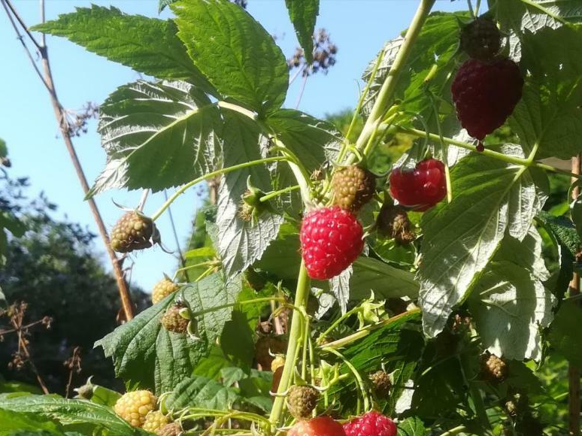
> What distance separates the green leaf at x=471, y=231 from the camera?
0.351 m
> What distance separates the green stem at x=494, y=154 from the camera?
0.339 m
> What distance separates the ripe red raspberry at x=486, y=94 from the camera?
0.319 m
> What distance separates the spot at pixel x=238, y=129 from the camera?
0.372 m
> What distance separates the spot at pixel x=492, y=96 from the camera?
0.319 m
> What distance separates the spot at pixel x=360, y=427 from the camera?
0.324 m
